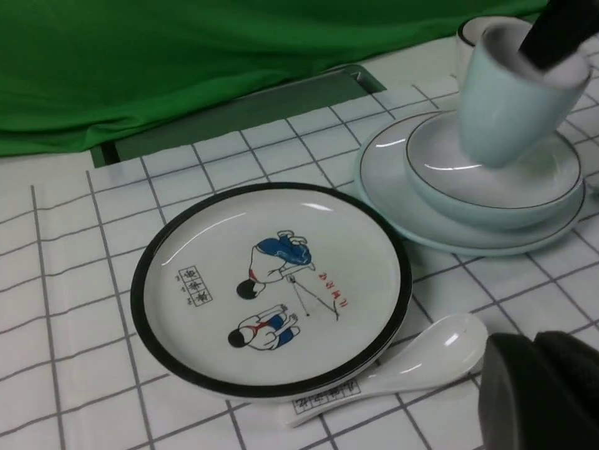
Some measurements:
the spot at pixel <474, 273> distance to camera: 40.3 centimetres.
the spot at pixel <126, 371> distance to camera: 35.7 centimetres.
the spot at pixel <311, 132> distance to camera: 53.5 centimetres.
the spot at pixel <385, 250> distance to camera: 39.7 centimetres.
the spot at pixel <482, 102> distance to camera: 39.4 centimetres.
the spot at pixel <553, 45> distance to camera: 37.0 centimetres.
